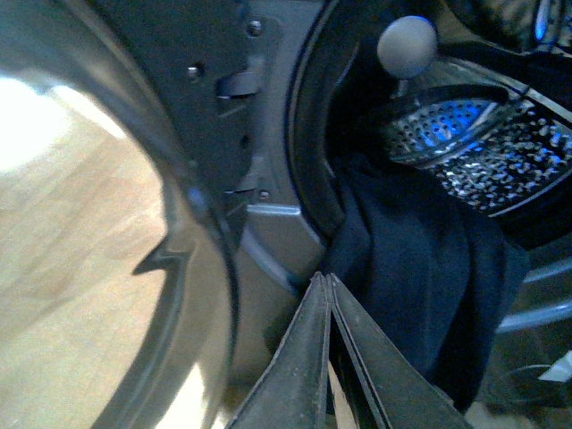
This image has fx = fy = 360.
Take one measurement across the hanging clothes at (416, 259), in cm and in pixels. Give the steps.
Physical size ≈ 25.7 cm
Edge pixels: (338, 186), (494, 332)
Size in the image = √((494 - 338)² + (332 - 186)²) = 214 px
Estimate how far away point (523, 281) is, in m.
0.403
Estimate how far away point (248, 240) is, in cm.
37.3
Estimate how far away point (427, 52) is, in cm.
64.1
